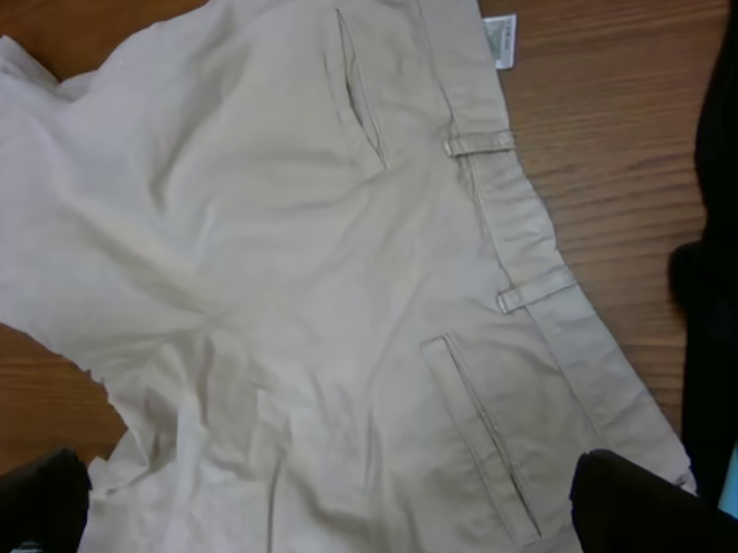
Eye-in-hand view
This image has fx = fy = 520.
Input: Are your fingers closer to the white label near (500, 36) or the shorts near (300, 273)?
Output: shorts
